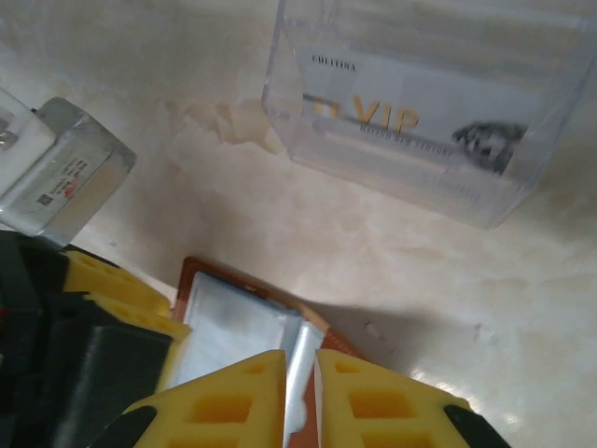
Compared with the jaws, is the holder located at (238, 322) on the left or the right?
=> left
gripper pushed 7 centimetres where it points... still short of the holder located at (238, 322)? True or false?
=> True
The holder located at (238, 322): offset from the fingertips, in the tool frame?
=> 3.4 centimetres to the left, 6.3 centimetres down, 9.2 centimetres forward
